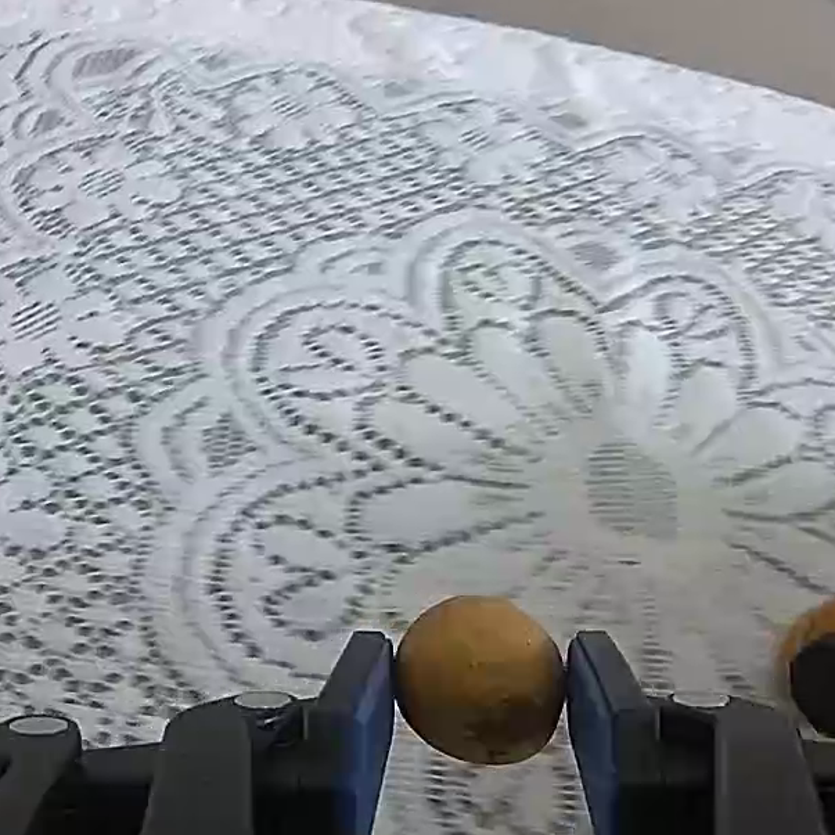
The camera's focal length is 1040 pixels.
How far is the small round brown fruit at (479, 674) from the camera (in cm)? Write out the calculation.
Actual span: about 2.4 cm
Edge pixels: (479, 596), (479, 766)
Apparent span = 766 - 596 = 170 px
Distance from the camera = focal length * actual span / apparent span = 1040 * 2.4 / 170 = 14.7 cm
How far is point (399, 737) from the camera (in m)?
0.23
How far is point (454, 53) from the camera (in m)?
0.45
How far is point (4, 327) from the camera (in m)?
0.28
